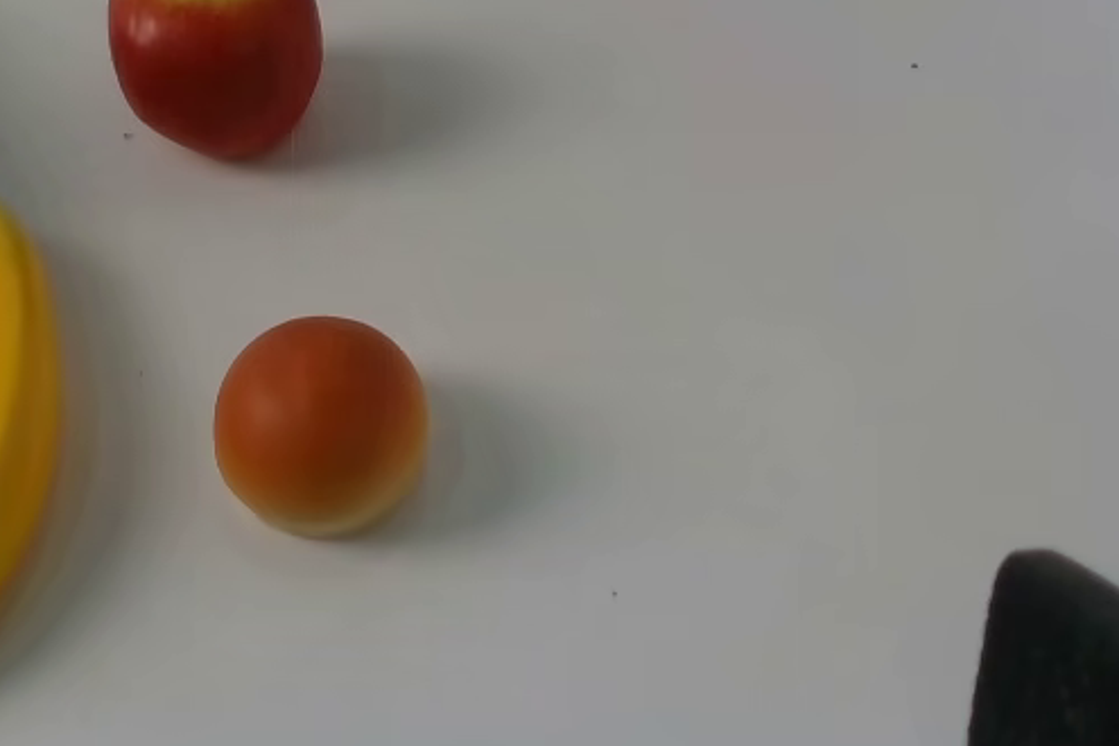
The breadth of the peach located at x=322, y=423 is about 2.5 inches.
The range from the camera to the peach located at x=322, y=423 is 15.6 inches.
